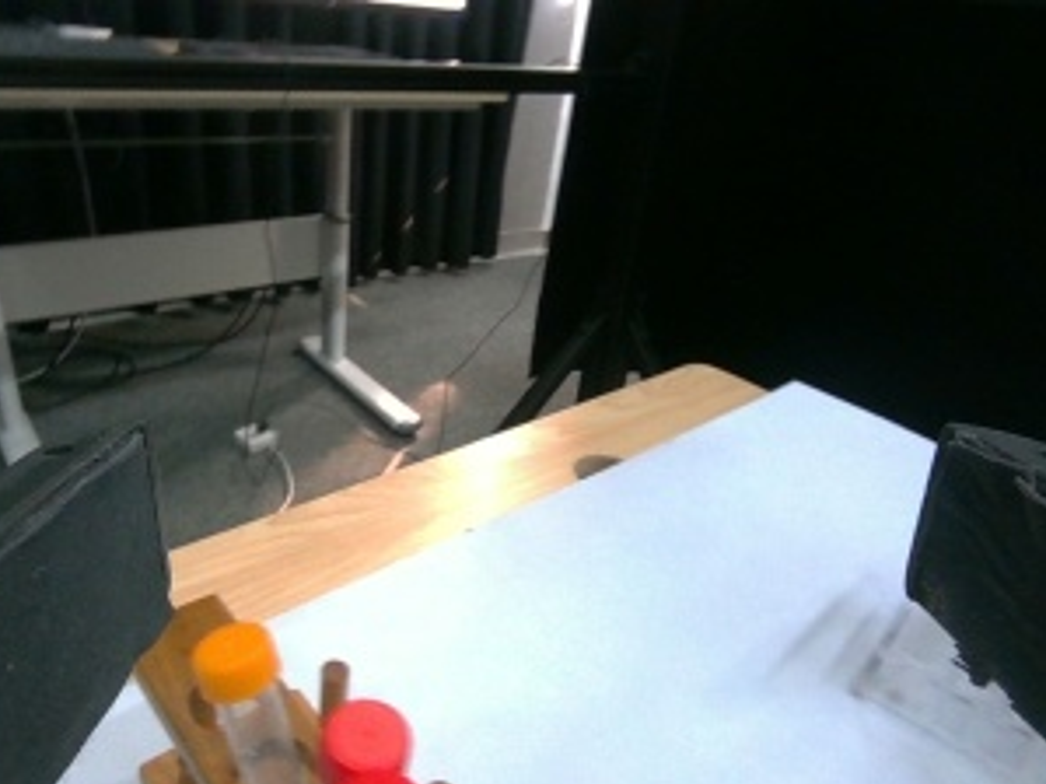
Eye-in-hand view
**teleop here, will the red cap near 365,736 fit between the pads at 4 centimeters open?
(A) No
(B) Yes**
B

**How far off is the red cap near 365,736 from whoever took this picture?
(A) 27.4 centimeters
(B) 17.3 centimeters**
B

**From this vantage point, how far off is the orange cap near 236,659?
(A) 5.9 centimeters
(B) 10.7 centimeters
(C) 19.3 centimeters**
C

